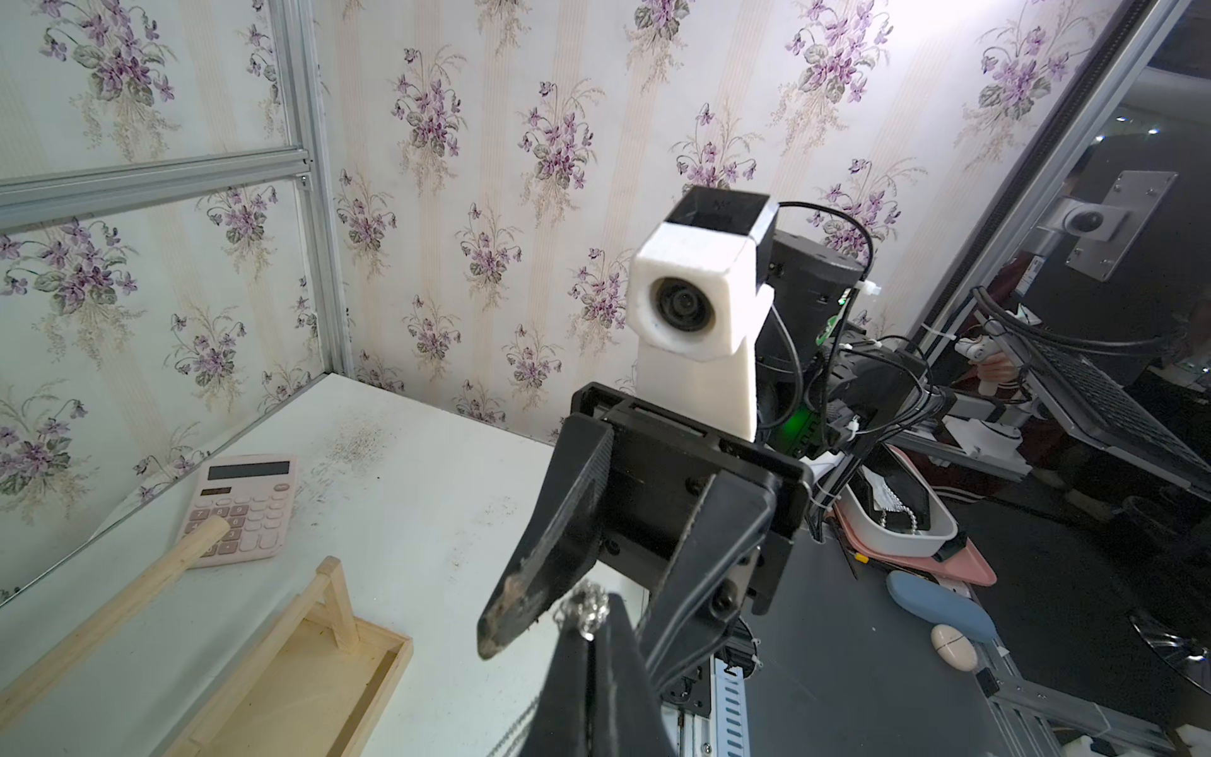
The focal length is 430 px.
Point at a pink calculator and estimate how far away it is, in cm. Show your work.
Location: (246, 487)
Opposite edges: (237, 456), (237, 561)
Apparent size = 561 − 456 = 105 px
True size ≈ 14.8 cm
Depth = focal length × true size ÷ apparent size = 430 × 14.8 ÷ 105 = 60.6 cm
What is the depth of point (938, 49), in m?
0.51
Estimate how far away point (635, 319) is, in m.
0.15
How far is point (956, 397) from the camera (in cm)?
68.5
